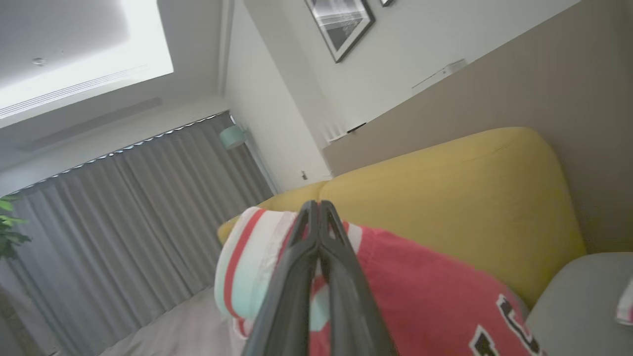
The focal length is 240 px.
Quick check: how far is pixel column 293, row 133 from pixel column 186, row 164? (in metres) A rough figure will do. Around 1.93 metres, point to point.
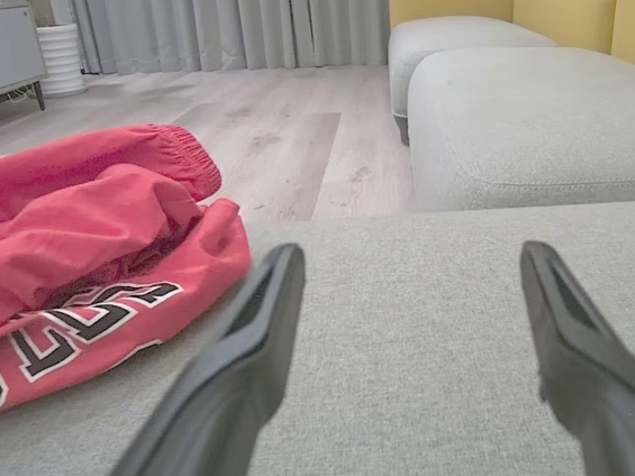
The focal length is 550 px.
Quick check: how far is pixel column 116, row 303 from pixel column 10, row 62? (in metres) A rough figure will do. Around 2.72 metres, point to point.
